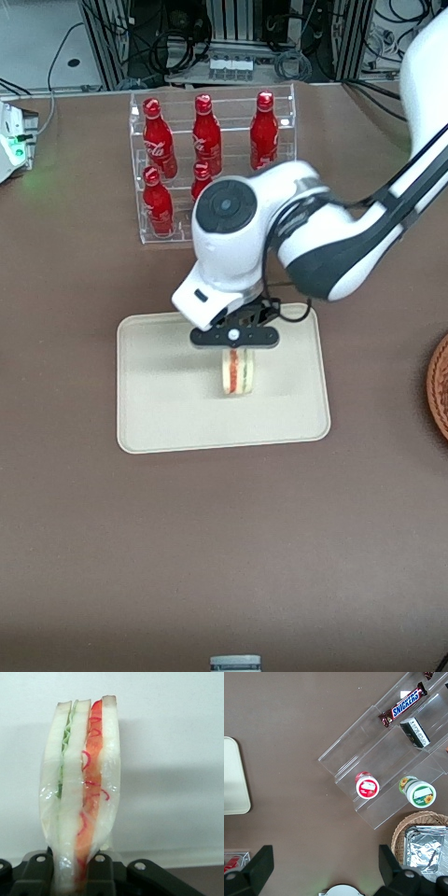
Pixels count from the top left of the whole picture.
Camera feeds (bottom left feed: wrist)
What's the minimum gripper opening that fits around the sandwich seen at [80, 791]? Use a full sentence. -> The real-world width of the sandwich seen at [80, 791] is close to 4.6 centimeters.
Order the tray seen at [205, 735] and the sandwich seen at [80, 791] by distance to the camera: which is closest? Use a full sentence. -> Comparing how far the tray seen at [205, 735] and the sandwich seen at [80, 791] are from the camera, the nearer is the sandwich.
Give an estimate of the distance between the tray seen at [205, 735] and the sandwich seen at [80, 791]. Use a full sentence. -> A string stretched from the tray seen at [205, 735] to the sandwich seen at [80, 791] would measure 19.4 centimeters.
